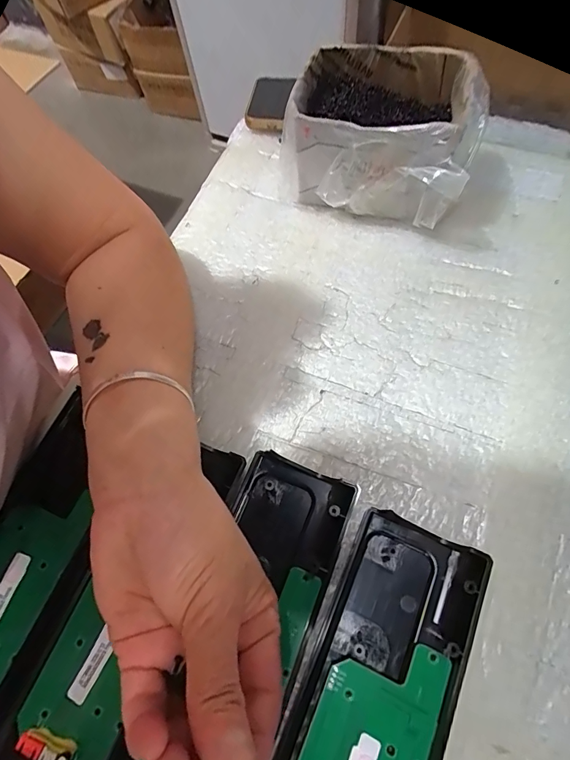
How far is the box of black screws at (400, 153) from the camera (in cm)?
32.4
